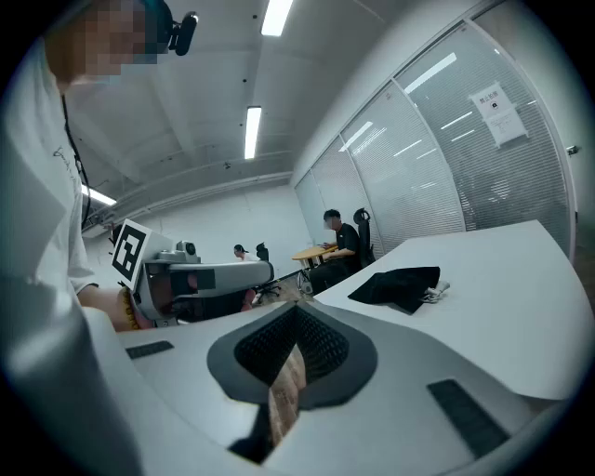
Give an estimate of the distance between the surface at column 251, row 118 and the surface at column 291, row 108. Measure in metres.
1.18

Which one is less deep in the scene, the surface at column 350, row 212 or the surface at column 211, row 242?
surface at column 350, row 212

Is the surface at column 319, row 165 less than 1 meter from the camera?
No

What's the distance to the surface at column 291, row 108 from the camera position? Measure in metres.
2.16

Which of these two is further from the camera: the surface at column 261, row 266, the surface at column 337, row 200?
surface at column 337, row 200

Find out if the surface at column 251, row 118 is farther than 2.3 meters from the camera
No

